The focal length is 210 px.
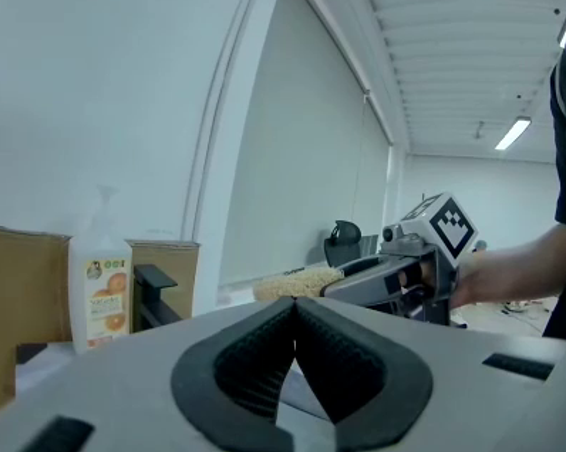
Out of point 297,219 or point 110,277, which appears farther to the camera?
point 297,219

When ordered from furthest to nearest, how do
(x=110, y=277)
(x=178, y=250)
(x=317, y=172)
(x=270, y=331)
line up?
(x=317, y=172)
(x=178, y=250)
(x=110, y=277)
(x=270, y=331)

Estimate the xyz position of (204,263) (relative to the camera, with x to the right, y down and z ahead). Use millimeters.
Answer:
(-214, 106, 573)

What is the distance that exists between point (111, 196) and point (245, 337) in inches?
18.53

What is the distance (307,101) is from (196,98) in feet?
3.306

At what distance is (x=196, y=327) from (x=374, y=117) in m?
3.395

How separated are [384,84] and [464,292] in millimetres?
3007

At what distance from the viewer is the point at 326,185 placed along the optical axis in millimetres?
1625

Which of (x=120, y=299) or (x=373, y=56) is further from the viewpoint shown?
(x=373, y=56)

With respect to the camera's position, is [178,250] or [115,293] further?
[178,250]

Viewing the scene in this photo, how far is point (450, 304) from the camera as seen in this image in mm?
205

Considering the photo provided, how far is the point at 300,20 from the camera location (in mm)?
1066

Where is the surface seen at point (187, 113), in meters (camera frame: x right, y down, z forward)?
(-0.252, -0.285, 0.479)

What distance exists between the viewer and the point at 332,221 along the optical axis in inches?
70.94

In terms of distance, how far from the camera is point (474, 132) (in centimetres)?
299.6

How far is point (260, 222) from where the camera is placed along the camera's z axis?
1071 mm

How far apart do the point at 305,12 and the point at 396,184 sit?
351.5 cm

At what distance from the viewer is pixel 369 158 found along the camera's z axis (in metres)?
2.590

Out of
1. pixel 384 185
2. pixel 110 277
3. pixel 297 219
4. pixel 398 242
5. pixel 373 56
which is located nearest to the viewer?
pixel 398 242

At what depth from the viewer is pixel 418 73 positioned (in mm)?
2078

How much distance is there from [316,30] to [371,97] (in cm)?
149.9

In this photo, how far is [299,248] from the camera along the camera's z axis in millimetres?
1410

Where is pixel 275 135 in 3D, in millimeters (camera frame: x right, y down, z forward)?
(-44, -472, 1054)
